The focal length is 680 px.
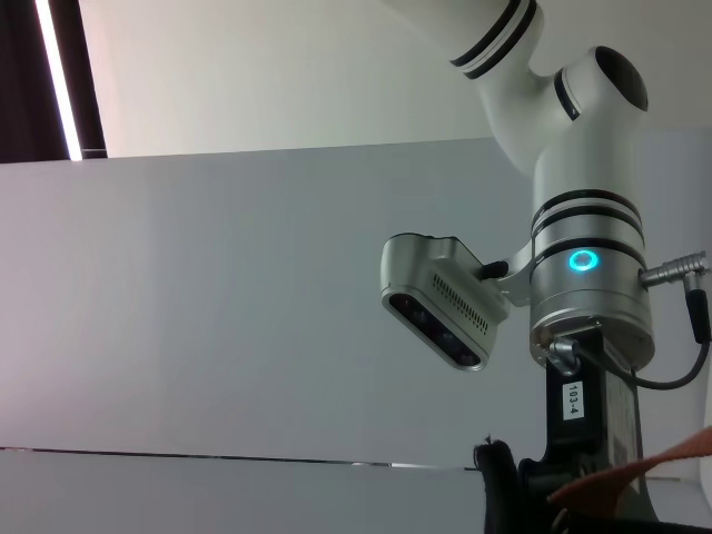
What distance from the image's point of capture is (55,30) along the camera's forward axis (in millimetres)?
2474

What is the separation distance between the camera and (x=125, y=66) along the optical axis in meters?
2.094

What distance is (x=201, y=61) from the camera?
6.612 feet

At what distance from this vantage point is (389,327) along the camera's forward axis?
728 millimetres

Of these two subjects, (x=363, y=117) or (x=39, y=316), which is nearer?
(x=39, y=316)

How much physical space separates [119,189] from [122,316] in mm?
146

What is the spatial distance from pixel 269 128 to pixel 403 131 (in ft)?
1.329

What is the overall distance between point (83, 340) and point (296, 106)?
128.2 cm

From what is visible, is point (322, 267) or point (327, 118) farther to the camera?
point (327, 118)

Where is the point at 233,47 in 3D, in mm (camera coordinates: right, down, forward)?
(-332, -642, 1963)

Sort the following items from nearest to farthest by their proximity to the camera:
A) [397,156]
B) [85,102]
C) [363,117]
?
[397,156] < [363,117] < [85,102]

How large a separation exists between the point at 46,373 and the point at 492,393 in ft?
1.716

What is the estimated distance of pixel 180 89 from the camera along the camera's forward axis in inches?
81.08

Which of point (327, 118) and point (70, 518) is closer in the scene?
point (70, 518)

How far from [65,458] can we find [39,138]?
82.73 inches

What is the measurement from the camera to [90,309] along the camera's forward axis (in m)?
0.789

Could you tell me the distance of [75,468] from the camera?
799mm

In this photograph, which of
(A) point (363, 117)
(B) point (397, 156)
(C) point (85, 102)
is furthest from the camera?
(C) point (85, 102)

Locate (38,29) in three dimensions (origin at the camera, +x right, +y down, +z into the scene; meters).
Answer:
(-1.140, -0.886, 2.516)

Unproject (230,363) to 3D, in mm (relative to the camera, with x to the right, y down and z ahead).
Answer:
(-134, 106, 771)

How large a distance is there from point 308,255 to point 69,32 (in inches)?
84.83

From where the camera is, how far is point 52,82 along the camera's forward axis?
2.541m

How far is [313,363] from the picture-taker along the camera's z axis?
752mm
